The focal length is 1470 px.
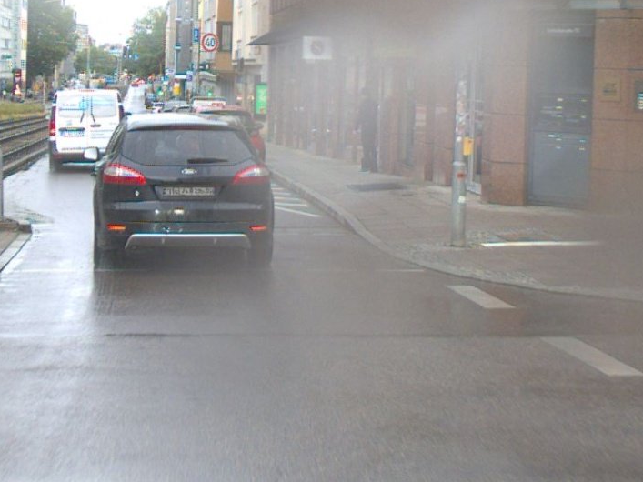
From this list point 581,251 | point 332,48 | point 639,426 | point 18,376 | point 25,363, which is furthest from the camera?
point 332,48

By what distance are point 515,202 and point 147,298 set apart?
32.6 feet

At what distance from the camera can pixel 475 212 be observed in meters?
19.8

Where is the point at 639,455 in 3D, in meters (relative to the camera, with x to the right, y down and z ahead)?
(1.49, 0.95, 7.05)

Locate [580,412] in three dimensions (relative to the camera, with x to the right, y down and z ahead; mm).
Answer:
(1346, 842, 7806)

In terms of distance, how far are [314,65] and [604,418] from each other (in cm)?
3745

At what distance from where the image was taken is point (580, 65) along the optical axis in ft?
67.9

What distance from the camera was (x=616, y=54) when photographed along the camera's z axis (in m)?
20.1

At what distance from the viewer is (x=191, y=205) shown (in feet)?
44.7

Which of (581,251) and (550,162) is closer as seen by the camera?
(581,251)

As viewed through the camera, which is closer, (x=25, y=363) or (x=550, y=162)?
(x=25, y=363)

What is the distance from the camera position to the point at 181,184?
13.6 m

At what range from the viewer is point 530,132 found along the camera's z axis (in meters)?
21.1

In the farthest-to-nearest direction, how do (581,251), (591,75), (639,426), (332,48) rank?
(332,48) → (591,75) → (581,251) → (639,426)

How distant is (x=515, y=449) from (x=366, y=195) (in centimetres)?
1580

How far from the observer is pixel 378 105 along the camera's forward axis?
31165 millimetres

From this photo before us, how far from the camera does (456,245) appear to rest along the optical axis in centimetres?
1653

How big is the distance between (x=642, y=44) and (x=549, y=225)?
3397mm

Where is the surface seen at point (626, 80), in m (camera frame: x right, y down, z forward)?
(4.16, -2.10, 20.14)

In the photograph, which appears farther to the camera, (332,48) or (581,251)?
(332,48)

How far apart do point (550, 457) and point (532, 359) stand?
2.65 m

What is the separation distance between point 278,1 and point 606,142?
3721cm

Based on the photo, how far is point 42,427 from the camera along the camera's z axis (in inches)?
283
